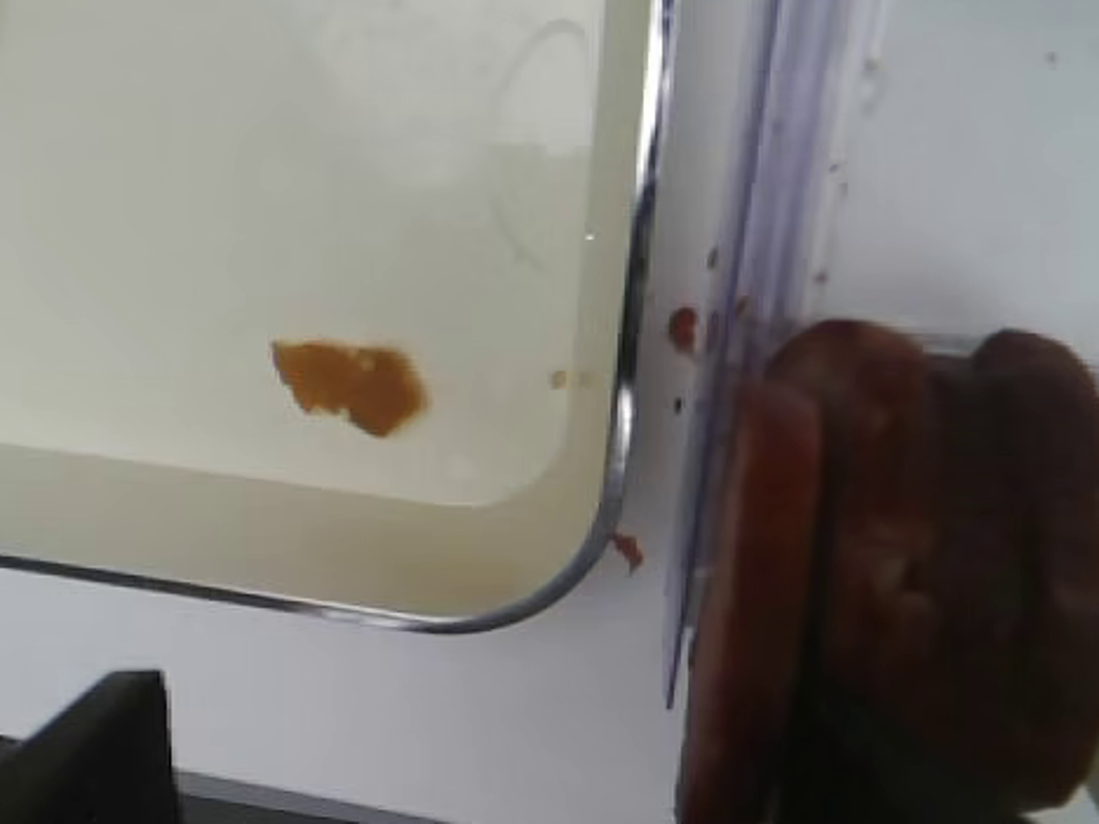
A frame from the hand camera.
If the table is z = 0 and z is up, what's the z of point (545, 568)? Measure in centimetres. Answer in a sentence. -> It's 2.1 cm up.
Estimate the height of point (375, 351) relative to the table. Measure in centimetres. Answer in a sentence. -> Its height is 0.0 cm.
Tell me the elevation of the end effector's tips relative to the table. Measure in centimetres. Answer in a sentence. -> I'd estimate 7.9 cm.
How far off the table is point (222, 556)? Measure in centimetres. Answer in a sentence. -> It's 1.9 cm up.
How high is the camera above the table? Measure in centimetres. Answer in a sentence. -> It's 17.2 cm up.
